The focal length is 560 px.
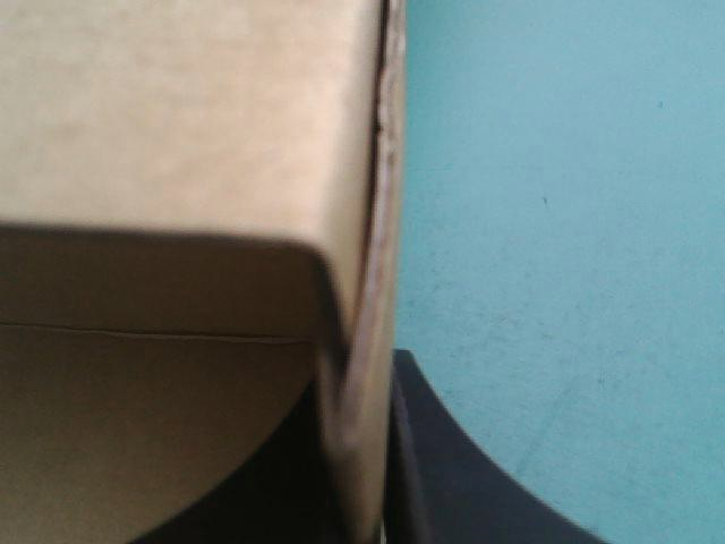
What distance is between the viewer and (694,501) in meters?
0.200

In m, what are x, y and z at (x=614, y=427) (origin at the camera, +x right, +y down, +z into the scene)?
(0.096, 0.069, 0.213)

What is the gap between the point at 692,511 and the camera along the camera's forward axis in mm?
198

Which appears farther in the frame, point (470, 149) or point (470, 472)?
point (470, 149)

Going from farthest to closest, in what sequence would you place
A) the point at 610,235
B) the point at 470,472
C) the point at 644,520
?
the point at 610,235
the point at 644,520
the point at 470,472

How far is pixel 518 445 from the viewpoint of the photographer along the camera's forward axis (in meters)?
0.213

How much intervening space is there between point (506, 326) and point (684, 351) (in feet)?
0.226

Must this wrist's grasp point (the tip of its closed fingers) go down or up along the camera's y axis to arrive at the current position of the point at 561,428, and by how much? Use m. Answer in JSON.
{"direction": "down", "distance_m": 0.038}

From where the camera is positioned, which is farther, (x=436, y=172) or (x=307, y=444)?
(x=436, y=172)

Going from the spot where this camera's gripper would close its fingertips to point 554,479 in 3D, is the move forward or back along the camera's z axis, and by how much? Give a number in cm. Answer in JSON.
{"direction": "forward", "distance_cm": 8.4}

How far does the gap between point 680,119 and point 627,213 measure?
0.061 metres

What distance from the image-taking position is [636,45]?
0.970 feet

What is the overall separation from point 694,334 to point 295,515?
0.710ft

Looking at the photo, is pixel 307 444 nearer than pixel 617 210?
Yes

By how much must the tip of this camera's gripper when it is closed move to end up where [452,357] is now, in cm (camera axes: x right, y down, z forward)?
(3.6, 1.4, 10.8)

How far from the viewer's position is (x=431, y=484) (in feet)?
0.236

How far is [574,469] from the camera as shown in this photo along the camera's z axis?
0.681ft

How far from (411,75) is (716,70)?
0.501 feet

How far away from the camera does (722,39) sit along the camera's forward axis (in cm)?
29.2

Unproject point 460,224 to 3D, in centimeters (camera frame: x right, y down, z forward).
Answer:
(4.6, -1.0, 25.8)

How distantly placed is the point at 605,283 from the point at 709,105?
11.3cm

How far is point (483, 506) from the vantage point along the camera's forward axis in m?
0.067

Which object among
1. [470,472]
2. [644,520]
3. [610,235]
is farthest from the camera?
[610,235]

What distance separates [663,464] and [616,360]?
0.129 feet

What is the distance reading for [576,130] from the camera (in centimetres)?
27.6

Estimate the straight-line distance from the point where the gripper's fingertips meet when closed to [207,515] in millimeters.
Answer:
62

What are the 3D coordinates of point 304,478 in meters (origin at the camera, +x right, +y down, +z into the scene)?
(-0.007, 0.030, 0.073)
